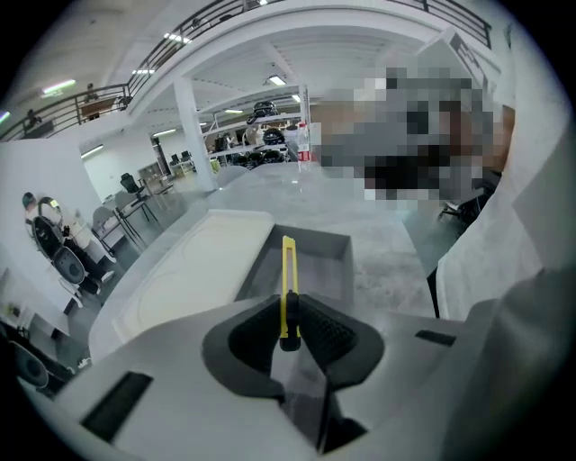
* **the spot at pixel [175, 131] z-depth:** 332.5 cm.
* **depth to the spot at pixel [407, 259]:** 20.7 cm.
* **real distance the spot at pixel [229, 207] to the spot at pixel [209, 284]:** 34.7 cm.
* **camera distance the spot at pixel [329, 197] minus the spot at pixel [209, 284]:** 27.8 cm.
* **the spot at pixel [229, 207] depth from viewpoint:** 43.7 cm.
* **proximity winner the spot at pixel [206, 207] vs the spot at pixel [283, 134]:** The spot at pixel [206, 207].
